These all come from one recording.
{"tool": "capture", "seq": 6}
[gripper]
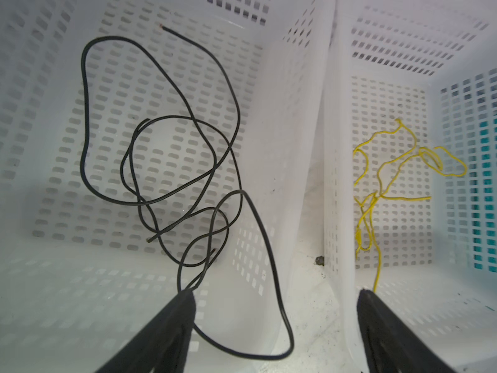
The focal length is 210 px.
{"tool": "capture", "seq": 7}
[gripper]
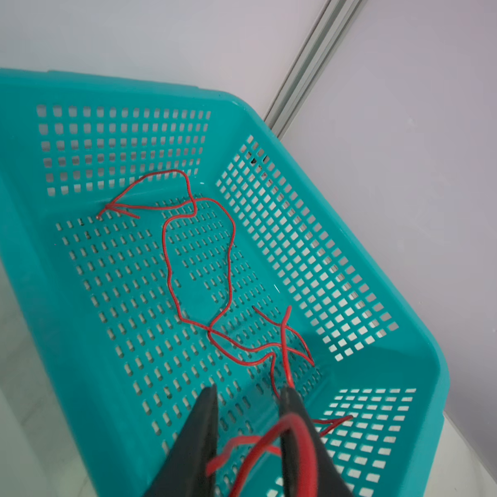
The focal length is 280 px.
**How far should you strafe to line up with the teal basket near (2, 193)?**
123 millimeters left.

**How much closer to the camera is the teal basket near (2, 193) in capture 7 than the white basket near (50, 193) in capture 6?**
57 millimeters.

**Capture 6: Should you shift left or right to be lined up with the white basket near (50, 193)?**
Left.

